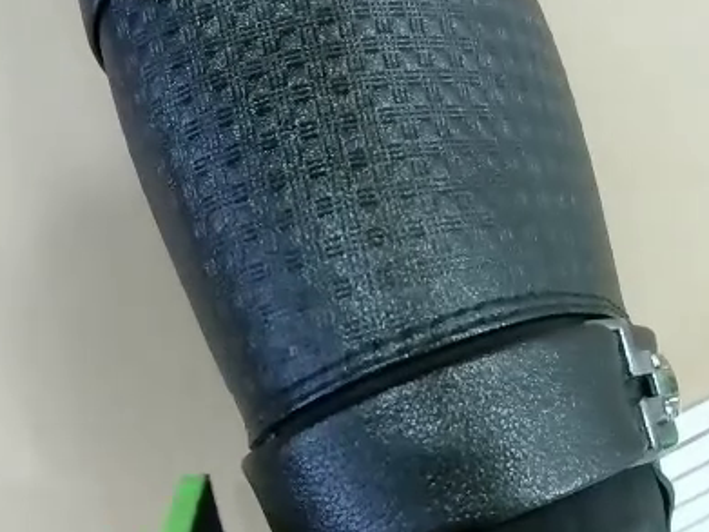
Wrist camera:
- camera-to-point at (x=211, y=17) distance: 9.6 centimeters.
- Euclidean distance the point at (x=97, y=445) to the point at (x=642, y=75): 18.0 centimeters.
- farther object (the point at (x=642, y=75) | the point at (x=381, y=358)): The point at (x=642, y=75).
- farther from lens, the point at (x=572, y=364) or the point at (x=198, y=391): The point at (x=198, y=391).
- est. distance the point at (x=198, y=391) to the point at (x=653, y=138): 14.1 centimeters.
- the point at (x=97, y=445) camera depth: 17.2 centimeters.
